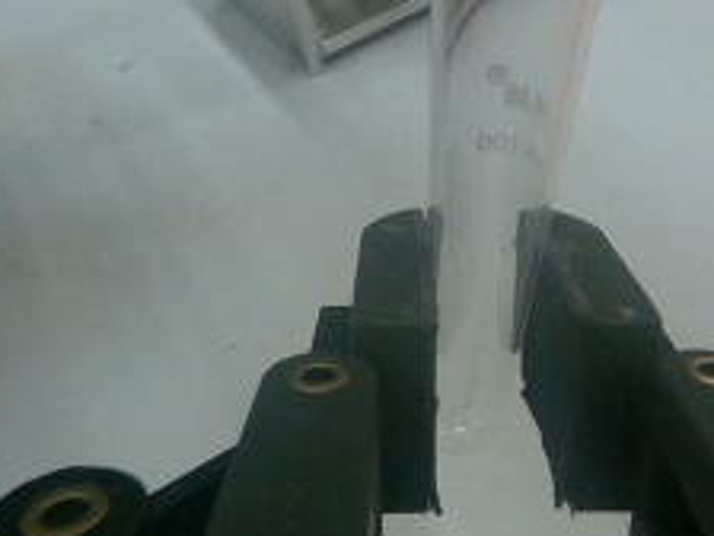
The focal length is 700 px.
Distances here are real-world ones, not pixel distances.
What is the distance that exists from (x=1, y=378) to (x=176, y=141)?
11.5cm

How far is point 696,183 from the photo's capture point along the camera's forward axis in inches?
9.13

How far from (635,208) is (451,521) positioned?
0.405 feet

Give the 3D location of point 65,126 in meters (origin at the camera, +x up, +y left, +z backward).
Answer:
(0.062, 0.127, -0.319)

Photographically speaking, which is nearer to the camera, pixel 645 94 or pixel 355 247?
pixel 355 247

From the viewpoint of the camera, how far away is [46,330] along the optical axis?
9.62 inches

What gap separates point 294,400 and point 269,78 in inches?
10.45

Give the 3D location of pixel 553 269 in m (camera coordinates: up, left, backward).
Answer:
(0.000, -0.024, -0.084)

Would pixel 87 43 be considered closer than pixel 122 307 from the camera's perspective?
No

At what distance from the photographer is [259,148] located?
0.28 metres

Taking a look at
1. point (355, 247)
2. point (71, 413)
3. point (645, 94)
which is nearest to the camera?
point (71, 413)

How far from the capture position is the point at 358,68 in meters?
0.31

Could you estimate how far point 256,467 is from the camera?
0.06 meters

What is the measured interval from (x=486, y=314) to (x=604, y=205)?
0.543ft

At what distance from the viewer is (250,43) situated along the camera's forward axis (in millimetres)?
336

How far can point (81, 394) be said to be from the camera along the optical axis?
22.5 cm

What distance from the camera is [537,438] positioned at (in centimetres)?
18.6

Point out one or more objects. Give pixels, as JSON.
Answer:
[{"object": "clear test tube", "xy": [502, 148]}]
